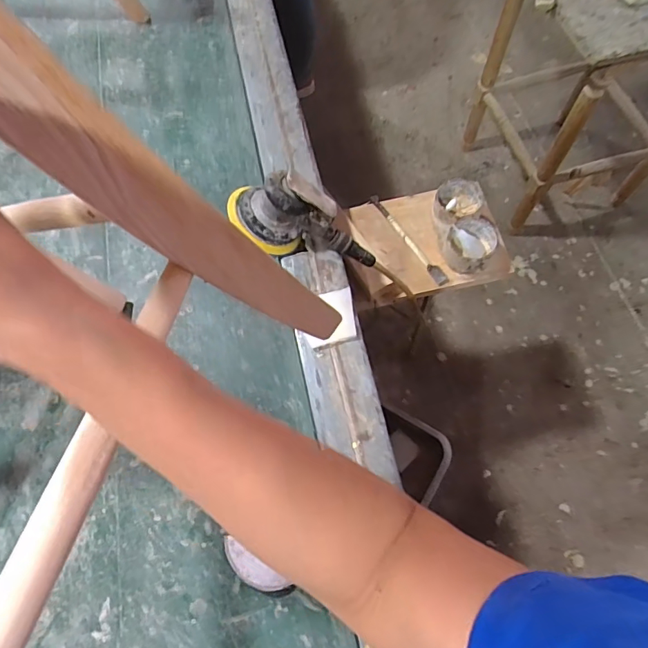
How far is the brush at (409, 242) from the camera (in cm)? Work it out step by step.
Edge pixels: (373, 196), (444, 283)
Physical span parallel to the image plane ≈ 20.1 cm
Span in pixels = √((444 − 373)² + (283 − 196)²) = 112 px
Focal length ≈ 460 px
Distance from the camera = focal length × physical span / span in pixels = 460 × 20.1 / 112 = 82.6 cm
